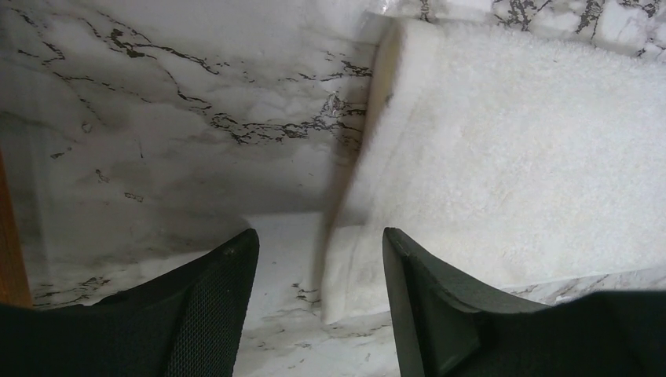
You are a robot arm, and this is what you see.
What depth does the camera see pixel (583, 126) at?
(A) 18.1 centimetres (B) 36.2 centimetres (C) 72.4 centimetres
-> A
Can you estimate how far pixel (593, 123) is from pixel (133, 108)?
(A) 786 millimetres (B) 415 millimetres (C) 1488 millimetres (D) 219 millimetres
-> D
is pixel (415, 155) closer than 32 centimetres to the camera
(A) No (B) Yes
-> B
